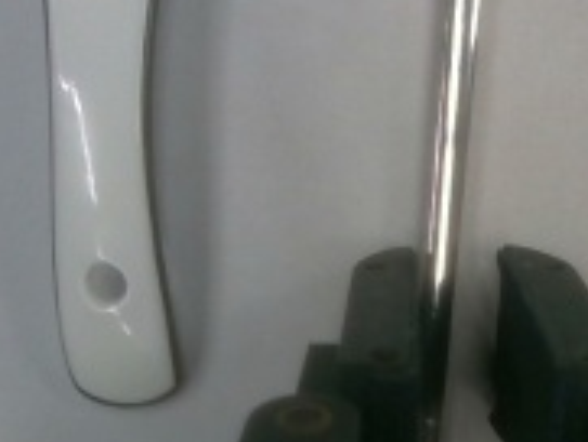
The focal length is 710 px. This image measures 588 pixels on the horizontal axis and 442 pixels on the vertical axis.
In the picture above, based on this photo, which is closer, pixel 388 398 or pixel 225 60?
pixel 388 398

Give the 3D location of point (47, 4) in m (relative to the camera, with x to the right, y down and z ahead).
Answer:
(-0.035, -0.031, 0.108)

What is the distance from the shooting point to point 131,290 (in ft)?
0.351

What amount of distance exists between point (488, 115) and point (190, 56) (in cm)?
4.8

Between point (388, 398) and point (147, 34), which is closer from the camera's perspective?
point (388, 398)

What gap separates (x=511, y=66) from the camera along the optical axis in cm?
10.8

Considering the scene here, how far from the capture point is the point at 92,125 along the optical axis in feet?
0.349

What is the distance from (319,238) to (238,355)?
0.074 feet

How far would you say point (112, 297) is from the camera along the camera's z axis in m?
0.108

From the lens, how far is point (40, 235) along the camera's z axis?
0.395ft

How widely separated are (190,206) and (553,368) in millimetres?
68

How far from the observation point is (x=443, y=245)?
0.108 m

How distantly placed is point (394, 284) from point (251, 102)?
4.3cm

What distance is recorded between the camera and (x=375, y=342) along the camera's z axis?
7.5 cm

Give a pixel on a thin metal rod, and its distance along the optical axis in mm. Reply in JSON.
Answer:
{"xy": [456, 76], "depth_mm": 109}

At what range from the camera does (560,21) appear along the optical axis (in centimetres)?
10.6

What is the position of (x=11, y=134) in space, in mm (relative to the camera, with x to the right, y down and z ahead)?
(-45, -14, 122)
